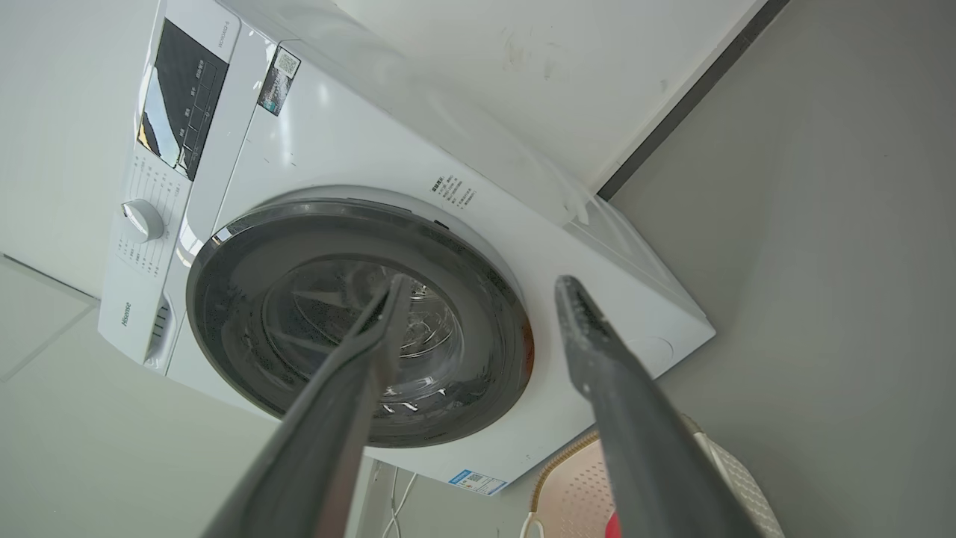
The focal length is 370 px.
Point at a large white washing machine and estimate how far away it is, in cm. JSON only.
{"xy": [323, 178], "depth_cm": 43.8}
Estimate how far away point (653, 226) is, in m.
0.907
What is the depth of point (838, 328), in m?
0.474
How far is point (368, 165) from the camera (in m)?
0.430
